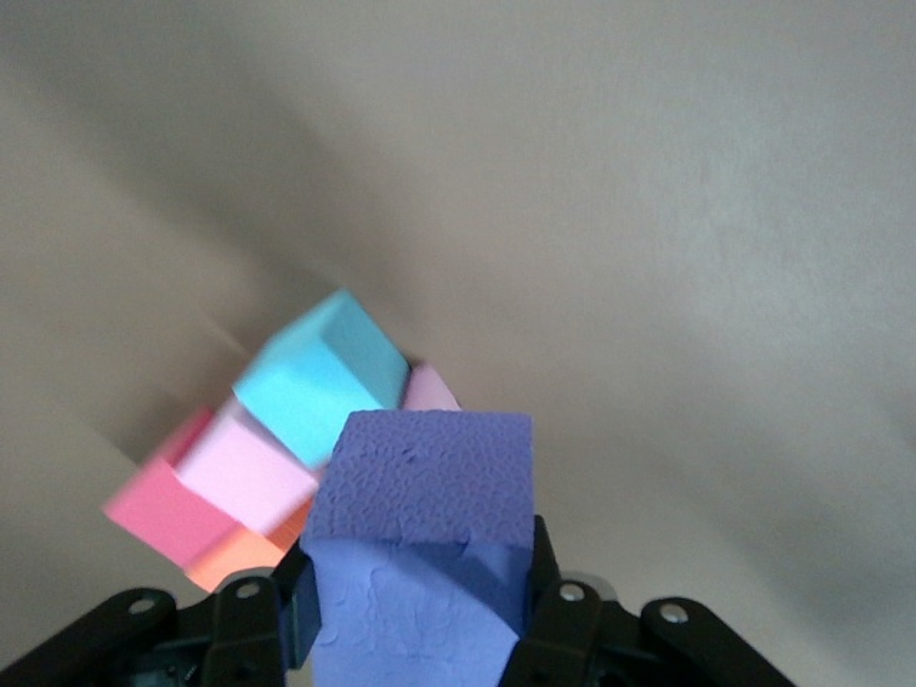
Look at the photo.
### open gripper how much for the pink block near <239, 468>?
0.066 meters

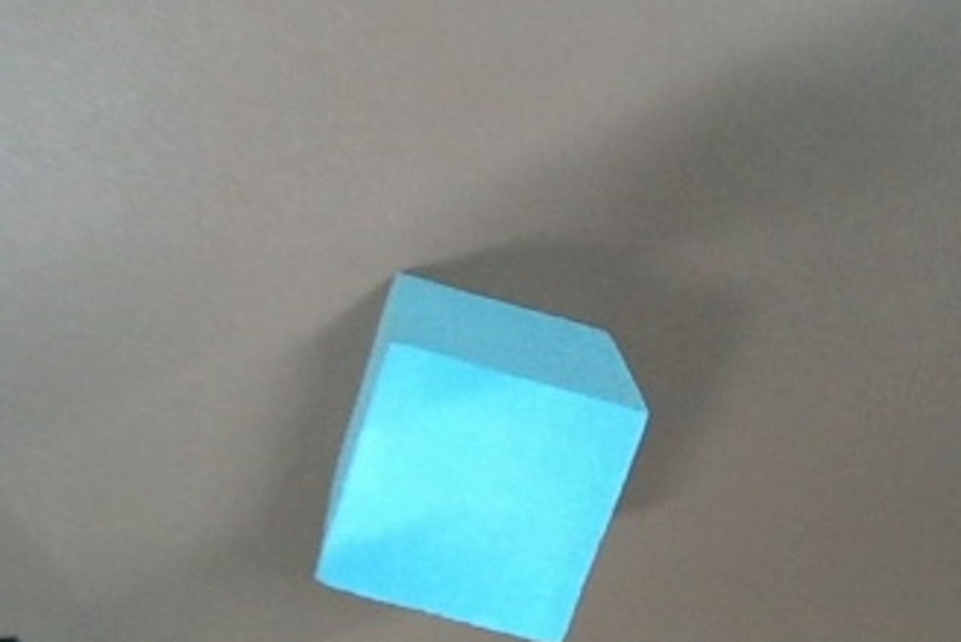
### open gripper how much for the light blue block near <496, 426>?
0.062 meters

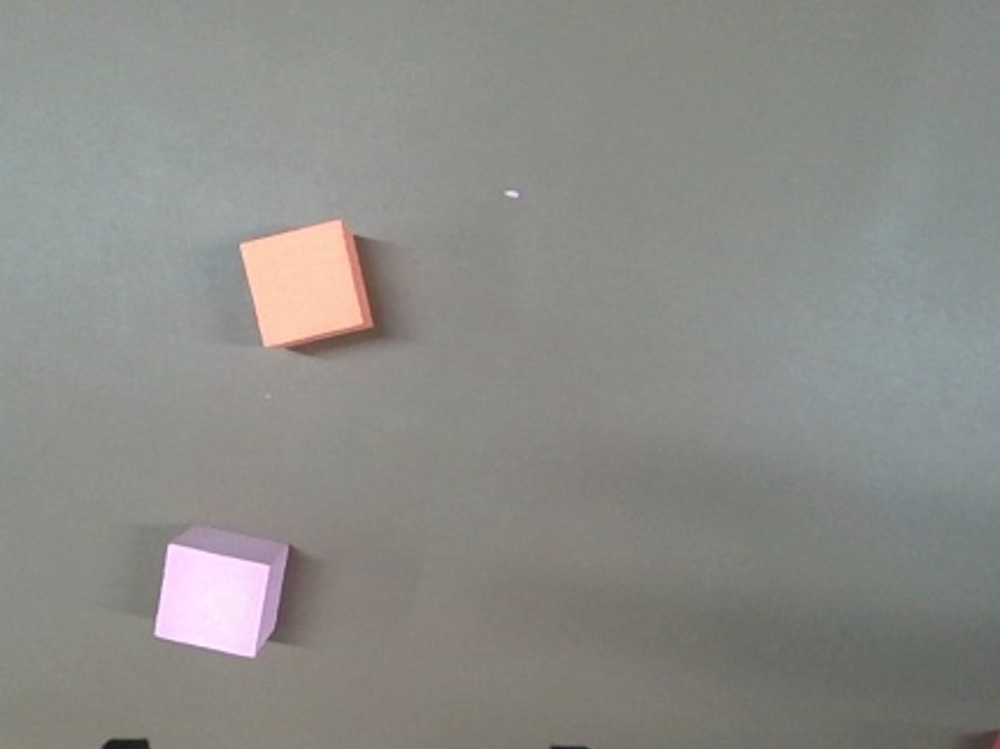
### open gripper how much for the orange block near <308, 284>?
0.062 meters

